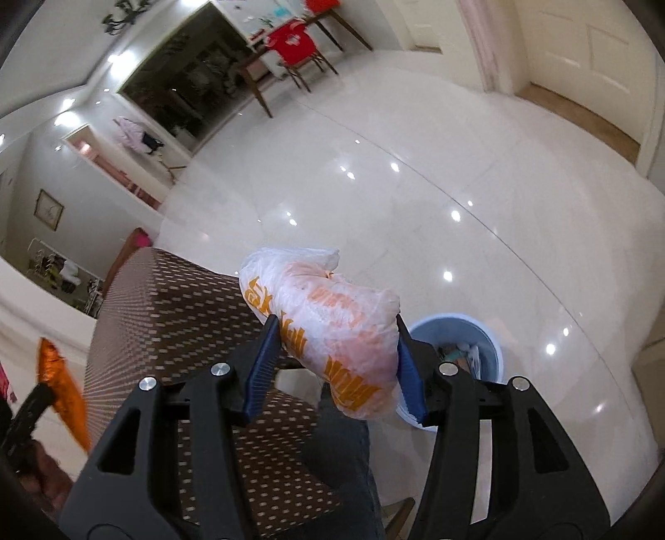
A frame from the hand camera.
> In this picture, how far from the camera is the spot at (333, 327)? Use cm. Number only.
10.2
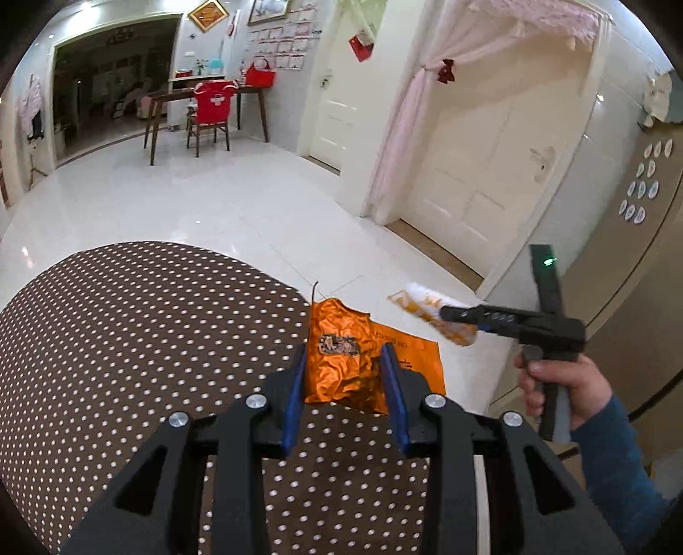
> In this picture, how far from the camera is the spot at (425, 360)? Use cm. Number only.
13.7
